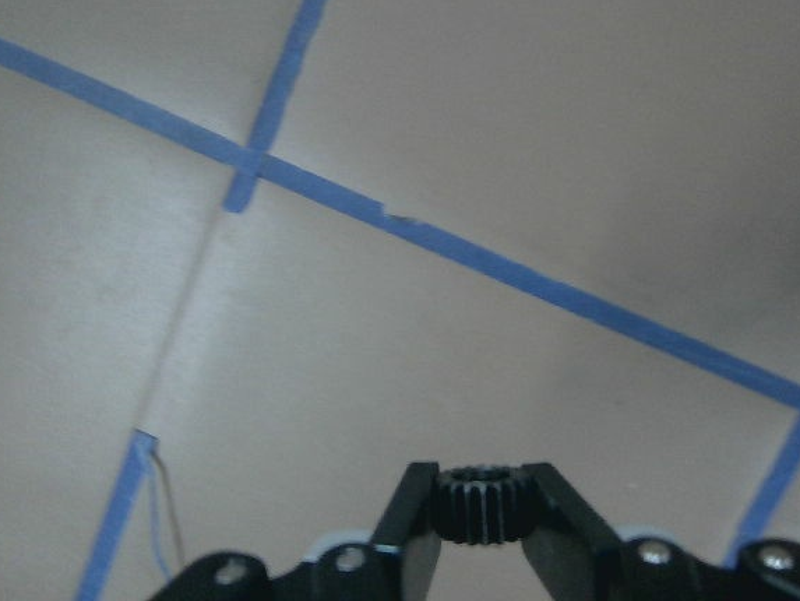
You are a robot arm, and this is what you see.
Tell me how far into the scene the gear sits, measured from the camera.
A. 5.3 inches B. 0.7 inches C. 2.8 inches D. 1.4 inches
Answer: A
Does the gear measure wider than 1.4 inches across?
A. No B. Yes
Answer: A
